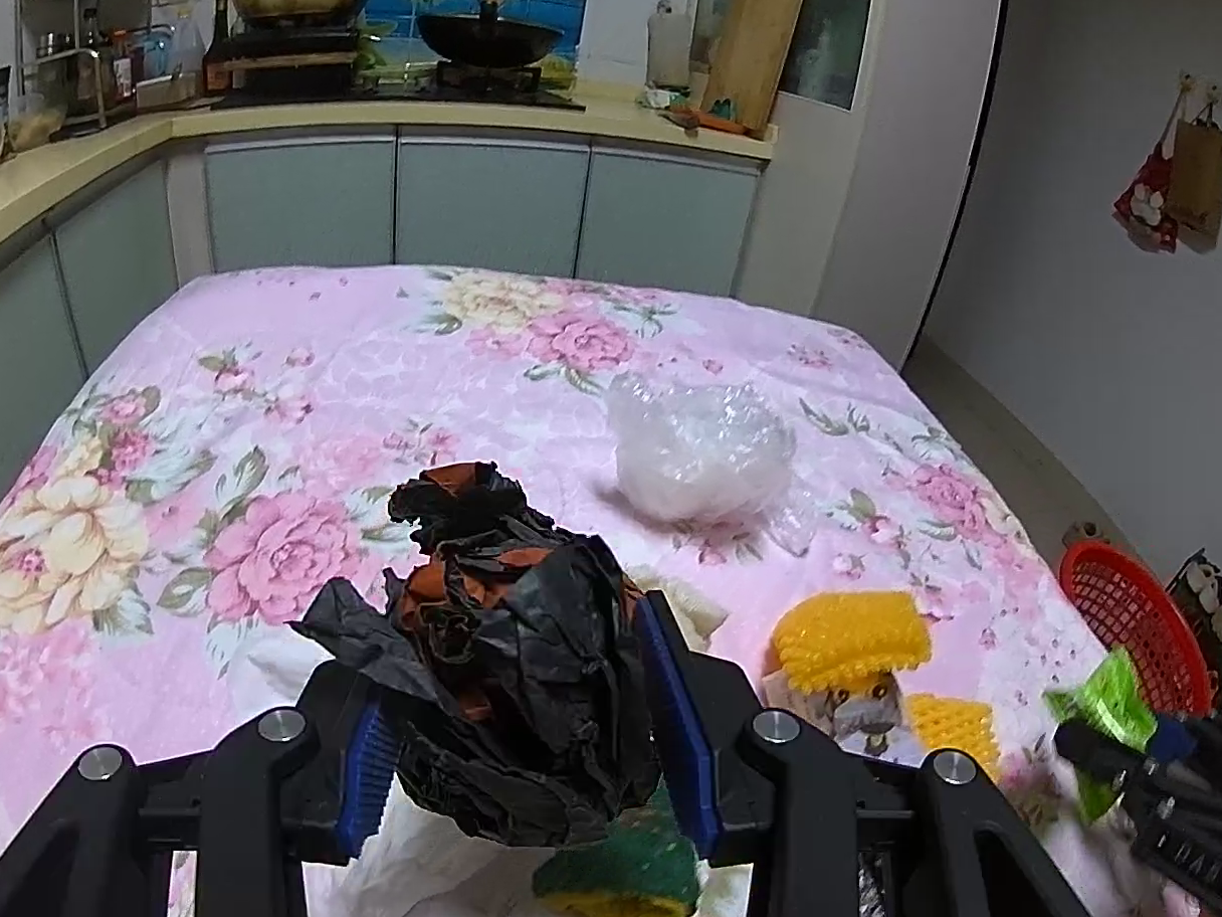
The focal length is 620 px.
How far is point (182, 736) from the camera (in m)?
0.191
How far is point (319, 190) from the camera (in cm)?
101.9
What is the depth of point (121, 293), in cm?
79.9
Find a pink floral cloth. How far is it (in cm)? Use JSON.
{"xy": [224, 469], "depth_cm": 30.5}
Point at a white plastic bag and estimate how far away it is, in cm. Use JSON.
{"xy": [704, 455], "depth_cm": 27.6}
